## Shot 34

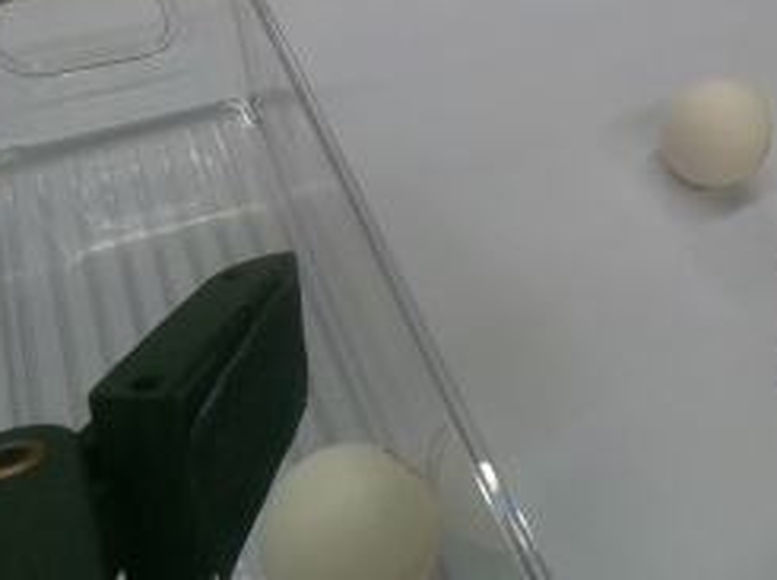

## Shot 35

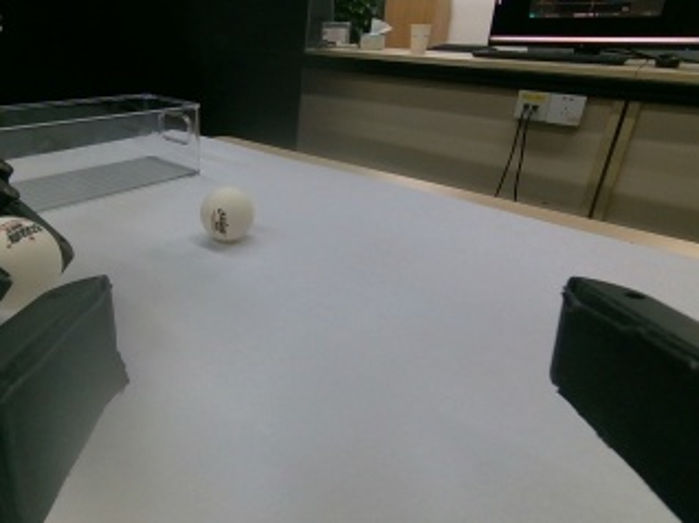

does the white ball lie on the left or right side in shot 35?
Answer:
left
